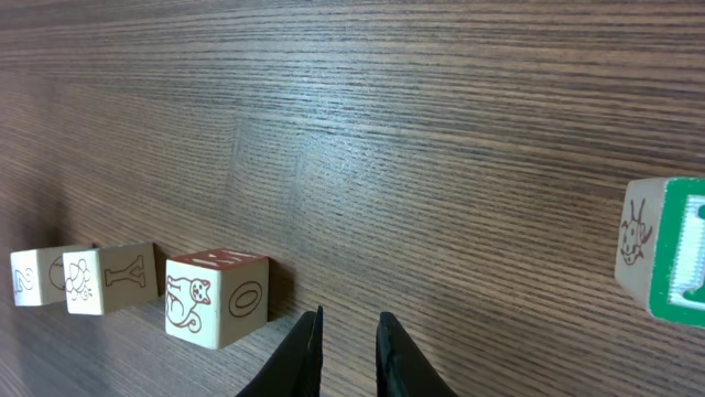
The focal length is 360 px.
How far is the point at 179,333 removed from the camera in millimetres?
139

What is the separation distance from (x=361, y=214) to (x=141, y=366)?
0.16 m

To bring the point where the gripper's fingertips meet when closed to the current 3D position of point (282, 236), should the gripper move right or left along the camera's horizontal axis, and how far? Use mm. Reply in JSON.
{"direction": "left", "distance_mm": 28}

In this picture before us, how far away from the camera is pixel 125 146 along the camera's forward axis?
20.0cm

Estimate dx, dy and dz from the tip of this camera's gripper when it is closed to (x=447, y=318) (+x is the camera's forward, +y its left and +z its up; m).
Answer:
(0.029, -0.034, -0.007)

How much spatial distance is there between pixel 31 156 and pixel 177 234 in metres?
0.16

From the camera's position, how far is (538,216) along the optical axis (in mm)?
111

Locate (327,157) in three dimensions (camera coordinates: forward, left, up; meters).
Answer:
(0.143, 0.009, 0.016)

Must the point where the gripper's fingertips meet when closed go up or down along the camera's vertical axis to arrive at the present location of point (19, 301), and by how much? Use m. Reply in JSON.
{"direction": "down", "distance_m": 0.023}

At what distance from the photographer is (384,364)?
7.6 cm

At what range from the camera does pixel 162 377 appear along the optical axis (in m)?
0.19

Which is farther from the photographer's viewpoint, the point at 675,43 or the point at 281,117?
the point at 281,117

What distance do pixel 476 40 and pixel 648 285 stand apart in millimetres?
85

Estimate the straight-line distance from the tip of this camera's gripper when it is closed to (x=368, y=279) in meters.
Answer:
0.04

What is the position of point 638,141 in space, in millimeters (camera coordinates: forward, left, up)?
(99, -81, 16)

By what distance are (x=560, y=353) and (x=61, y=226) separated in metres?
0.28

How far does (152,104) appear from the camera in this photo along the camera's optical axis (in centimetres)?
18.9

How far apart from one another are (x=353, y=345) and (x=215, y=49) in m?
0.15

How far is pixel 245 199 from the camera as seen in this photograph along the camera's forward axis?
16.2cm

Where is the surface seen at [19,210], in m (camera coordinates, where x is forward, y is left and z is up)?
(0.256, 0.239, -0.009)

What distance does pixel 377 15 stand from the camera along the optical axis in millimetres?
132

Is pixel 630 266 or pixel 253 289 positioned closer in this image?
pixel 630 266

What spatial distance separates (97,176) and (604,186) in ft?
0.82

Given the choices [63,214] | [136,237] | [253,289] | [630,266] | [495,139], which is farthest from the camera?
[63,214]

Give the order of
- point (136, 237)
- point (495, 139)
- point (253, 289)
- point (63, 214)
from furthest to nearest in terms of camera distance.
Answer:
point (63, 214) > point (136, 237) > point (253, 289) > point (495, 139)

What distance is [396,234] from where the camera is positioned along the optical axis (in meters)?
0.13
